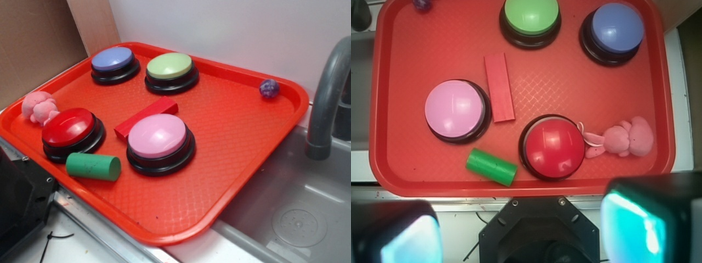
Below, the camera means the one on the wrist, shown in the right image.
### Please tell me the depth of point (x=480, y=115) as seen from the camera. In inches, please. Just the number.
10.7

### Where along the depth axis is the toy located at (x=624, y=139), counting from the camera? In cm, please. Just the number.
27.8

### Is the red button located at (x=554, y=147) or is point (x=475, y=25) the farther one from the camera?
point (x=475, y=25)

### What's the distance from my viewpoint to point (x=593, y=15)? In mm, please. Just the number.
292

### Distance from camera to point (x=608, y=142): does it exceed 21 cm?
yes

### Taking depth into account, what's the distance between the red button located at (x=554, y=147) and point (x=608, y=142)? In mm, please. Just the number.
76

